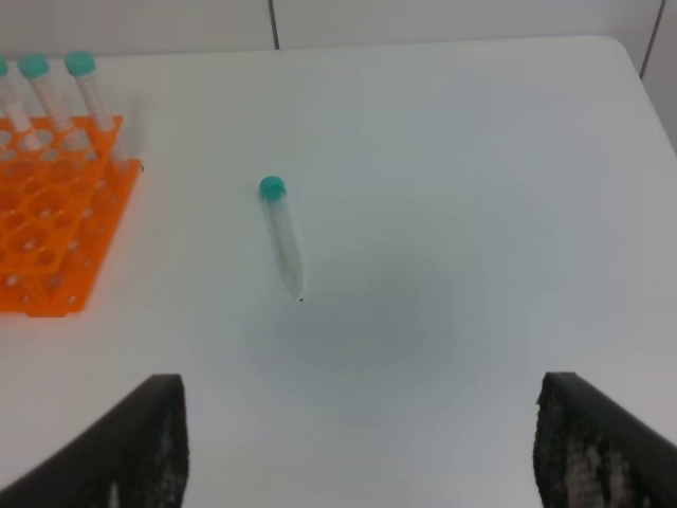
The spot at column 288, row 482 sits 39 cm from the camera.
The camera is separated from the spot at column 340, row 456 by 40 cm.
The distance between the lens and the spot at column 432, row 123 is 61 cm.
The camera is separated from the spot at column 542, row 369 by 43 cm.
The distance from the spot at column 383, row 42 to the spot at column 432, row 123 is 14 cm.
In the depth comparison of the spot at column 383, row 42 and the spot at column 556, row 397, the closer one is the spot at column 556, row 397.
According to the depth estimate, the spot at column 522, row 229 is 52 cm from the camera.
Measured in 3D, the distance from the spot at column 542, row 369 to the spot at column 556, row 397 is 34 cm.
